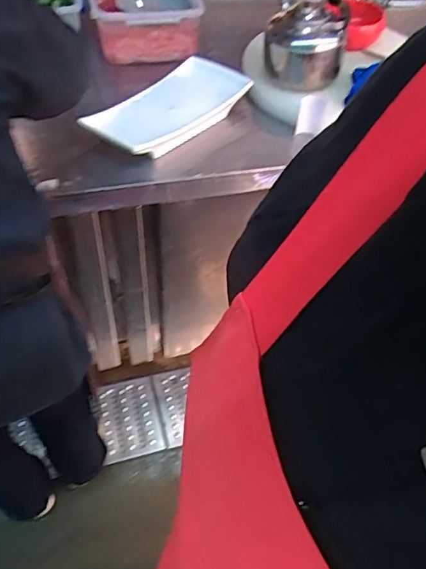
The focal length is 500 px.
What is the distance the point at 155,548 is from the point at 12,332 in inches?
31.29

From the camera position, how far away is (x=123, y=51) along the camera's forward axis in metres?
1.145

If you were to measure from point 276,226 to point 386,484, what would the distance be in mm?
159

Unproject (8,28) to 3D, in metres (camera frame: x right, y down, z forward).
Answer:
(-0.201, -0.251, 0.509)

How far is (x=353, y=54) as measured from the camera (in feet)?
3.785

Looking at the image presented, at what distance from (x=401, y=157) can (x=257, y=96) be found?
2.971 ft

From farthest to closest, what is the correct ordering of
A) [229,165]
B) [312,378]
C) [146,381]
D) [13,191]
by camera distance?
[146,381] → [229,165] → [13,191] → [312,378]

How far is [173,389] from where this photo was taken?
1491 millimetres

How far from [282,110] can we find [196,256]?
0.357 meters

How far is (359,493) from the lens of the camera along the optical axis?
0.211 m

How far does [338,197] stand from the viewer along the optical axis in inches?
10.05

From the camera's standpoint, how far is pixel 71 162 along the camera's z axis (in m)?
0.979

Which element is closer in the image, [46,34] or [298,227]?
[298,227]

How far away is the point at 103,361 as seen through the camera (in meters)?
1.335

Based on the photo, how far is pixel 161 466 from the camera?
4.398 ft

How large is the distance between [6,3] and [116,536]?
111.3 centimetres

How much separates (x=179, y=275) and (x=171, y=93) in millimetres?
383

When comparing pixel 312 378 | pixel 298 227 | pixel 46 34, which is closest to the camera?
pixel 312 378

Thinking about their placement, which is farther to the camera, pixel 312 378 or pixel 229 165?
pixel 229 165

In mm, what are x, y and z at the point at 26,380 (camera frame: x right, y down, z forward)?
(-268, 139, 719)

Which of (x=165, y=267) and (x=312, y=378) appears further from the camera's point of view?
(x=165, y=267)

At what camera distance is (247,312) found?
299 millimetres

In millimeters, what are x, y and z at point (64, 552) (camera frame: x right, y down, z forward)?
(-346, 624, 1141)
